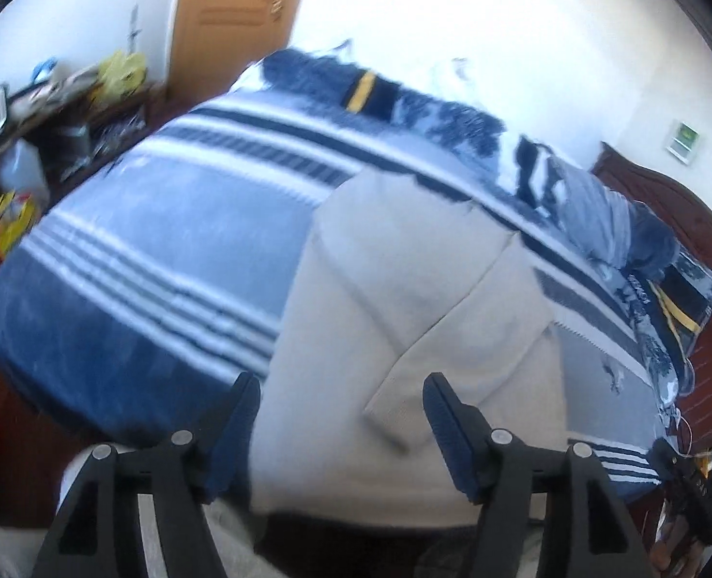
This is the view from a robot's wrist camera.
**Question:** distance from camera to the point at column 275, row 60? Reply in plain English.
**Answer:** The estimated depth of the point at column 275, row 60 from the camera is 784 mm.

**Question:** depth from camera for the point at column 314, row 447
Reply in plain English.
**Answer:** The point at column 314, row 447 lies at roughly 243 mm from the camera.

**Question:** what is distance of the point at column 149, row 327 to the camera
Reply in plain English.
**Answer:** The point at column 149, row 327 is at a depth of 261 mm.

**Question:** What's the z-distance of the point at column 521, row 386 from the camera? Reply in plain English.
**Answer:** In camera coordinates, the point at column 521, row 386 has a depth of 368 mm.

